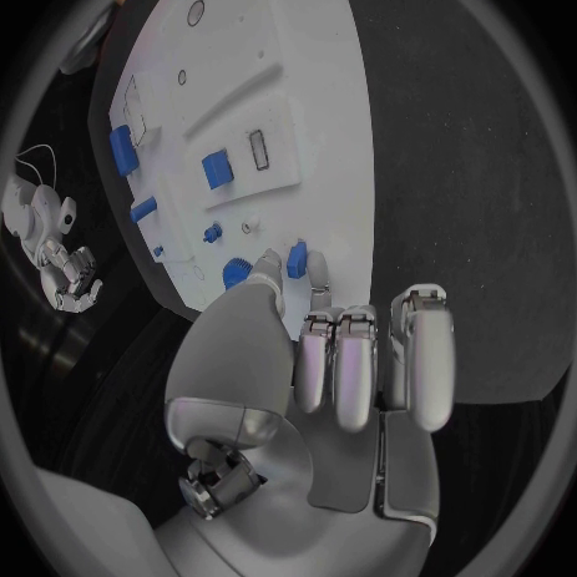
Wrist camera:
The distance of the surface at (208, 112) from the surface at (158, 232) is about 18.7 cm.
Between the surface at (140, 294) and the surface at (385, 236), the one that comes first in depth is the surface at (385, 236).
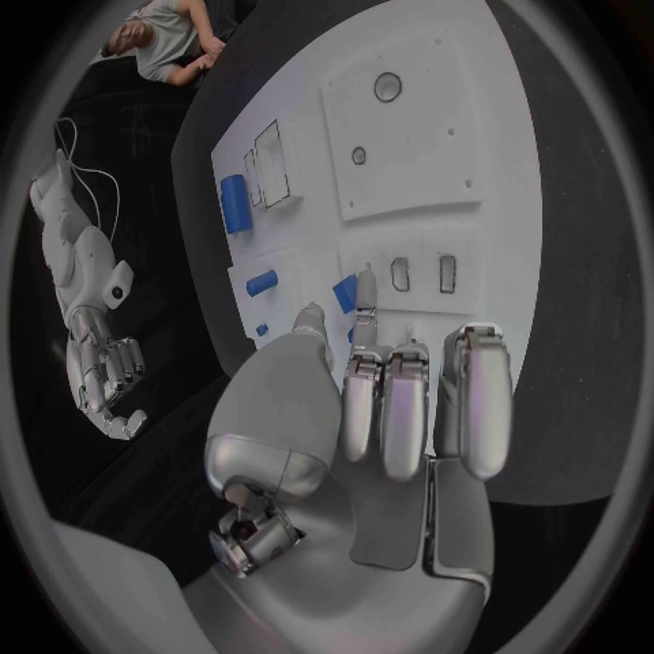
The distance of the surface at (387, 151) from the surface at (455, 161) is about 4.9 cm.
Between the surface at (455, 161) and the surface at (226, 205), the one that comes first in depth is the surface at (455, 161).
